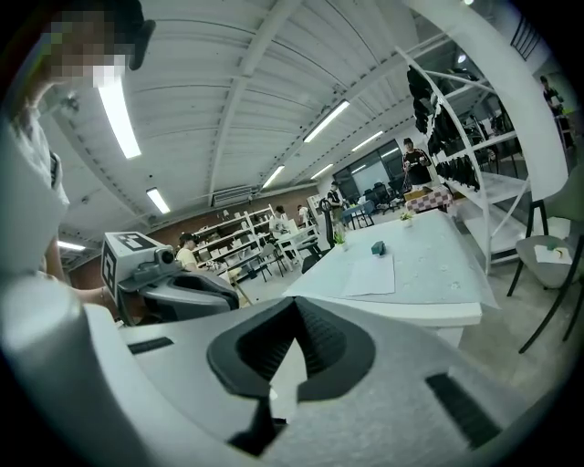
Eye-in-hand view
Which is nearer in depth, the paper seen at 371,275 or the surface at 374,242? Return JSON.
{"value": "paper seen at 371,275"}
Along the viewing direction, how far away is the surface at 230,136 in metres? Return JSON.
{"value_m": 2.16}
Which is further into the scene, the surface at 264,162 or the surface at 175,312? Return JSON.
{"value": "surface at 264,162"}
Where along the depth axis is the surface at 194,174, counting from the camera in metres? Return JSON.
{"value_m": 2.62}
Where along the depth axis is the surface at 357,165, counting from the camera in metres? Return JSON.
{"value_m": 4.98}
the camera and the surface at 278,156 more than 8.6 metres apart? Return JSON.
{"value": false}
